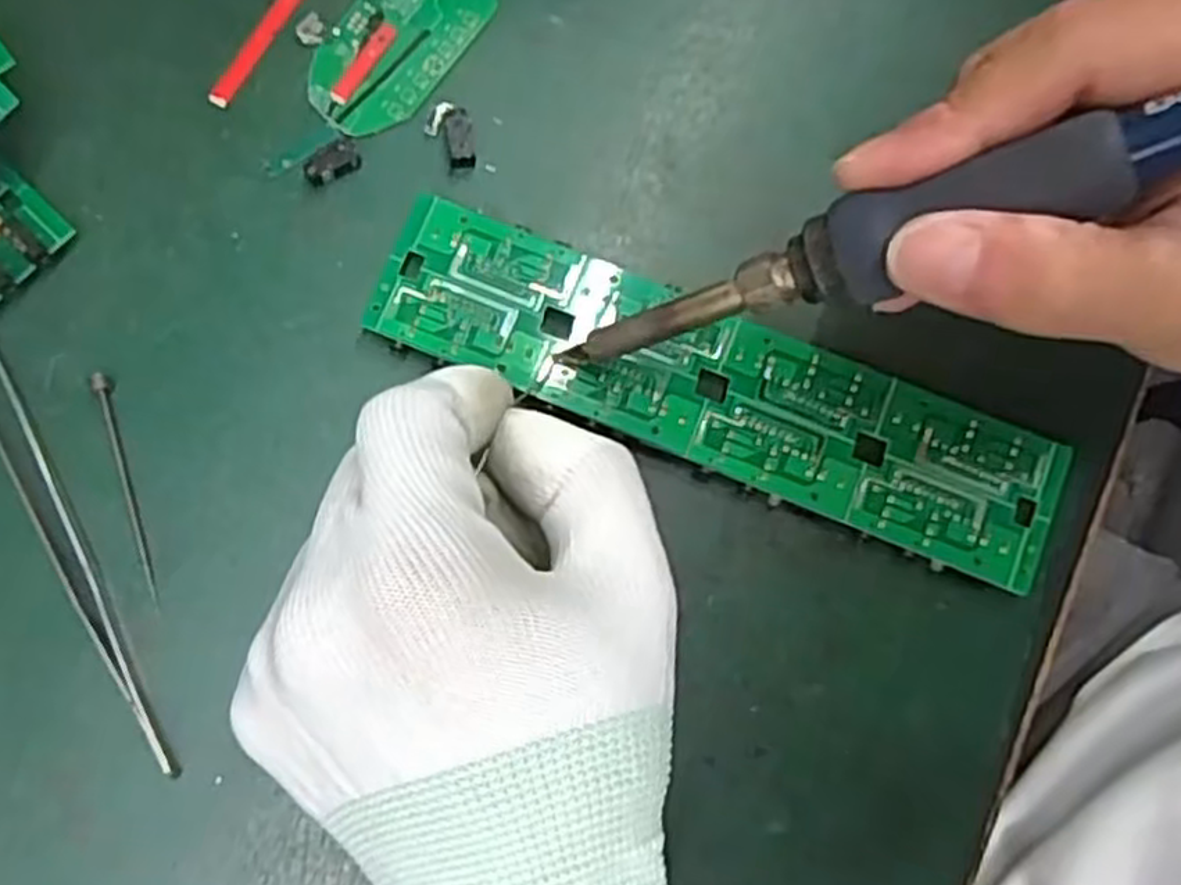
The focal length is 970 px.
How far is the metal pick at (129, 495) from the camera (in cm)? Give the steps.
Edges: (96, 371), (158, 599)
True size: about 6.1 cm
Size in the image = sqrt((158 - 96)^2 + (599 - 371)^2) = 236 px
Distance = focal length * true size / size in the image = 970 * 6.1 / 236 = 25.1 cm
